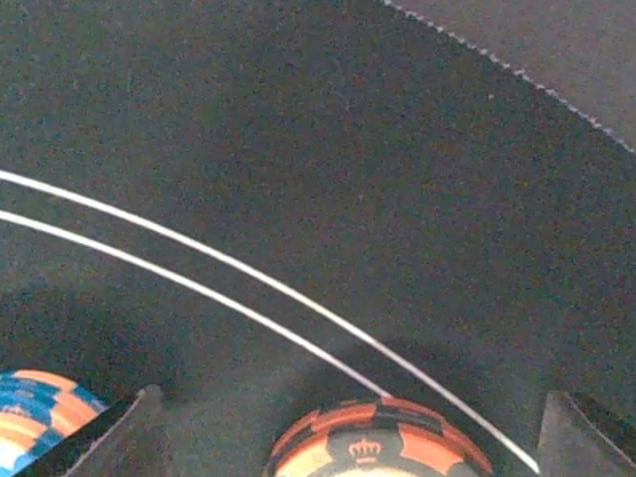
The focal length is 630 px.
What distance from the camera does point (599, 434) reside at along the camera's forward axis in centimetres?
7.5

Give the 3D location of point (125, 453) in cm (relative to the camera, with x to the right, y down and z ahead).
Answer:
(-2.4, 2.7, 7.9)

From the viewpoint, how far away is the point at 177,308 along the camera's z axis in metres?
0.10

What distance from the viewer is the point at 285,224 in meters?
0.10

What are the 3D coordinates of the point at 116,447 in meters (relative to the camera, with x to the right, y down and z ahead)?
(-0.024, 0.025, 0.077)

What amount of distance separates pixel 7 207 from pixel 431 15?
0.07 meters

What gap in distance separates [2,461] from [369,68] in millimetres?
78

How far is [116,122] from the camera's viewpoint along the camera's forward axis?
0.10 m

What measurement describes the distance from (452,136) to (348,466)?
5.1 cm

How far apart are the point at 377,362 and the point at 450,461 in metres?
0.02

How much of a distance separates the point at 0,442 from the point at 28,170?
0.04 meters

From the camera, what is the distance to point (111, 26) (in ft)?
0.31

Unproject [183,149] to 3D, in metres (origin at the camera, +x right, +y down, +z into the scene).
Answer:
(-0.021, -0.014, 0.098)

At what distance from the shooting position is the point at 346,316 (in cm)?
10.0

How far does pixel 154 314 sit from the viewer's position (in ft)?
0.34

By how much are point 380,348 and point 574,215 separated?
3.6 cm

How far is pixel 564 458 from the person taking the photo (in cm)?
8.6

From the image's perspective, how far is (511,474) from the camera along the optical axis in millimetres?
102
